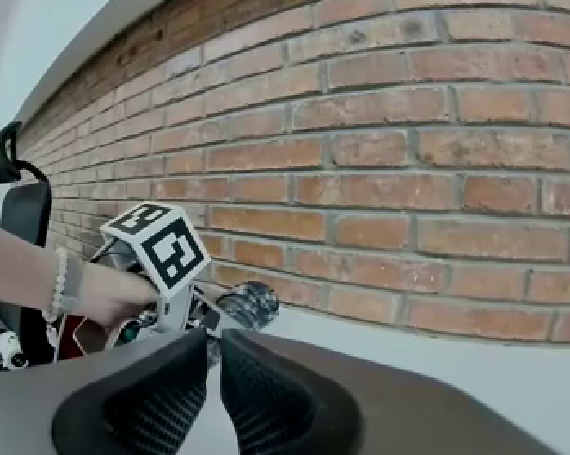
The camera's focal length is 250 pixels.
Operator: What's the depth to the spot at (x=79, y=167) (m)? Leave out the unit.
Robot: 0.776
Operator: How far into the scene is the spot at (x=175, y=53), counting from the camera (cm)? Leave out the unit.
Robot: 48.4
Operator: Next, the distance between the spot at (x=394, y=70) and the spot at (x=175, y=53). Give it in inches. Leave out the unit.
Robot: 19.7
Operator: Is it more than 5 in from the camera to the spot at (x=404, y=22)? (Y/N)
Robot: Y.
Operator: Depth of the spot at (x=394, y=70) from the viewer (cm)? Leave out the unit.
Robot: 33.7
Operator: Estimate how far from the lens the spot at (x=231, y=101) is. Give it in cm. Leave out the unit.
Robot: 44.8
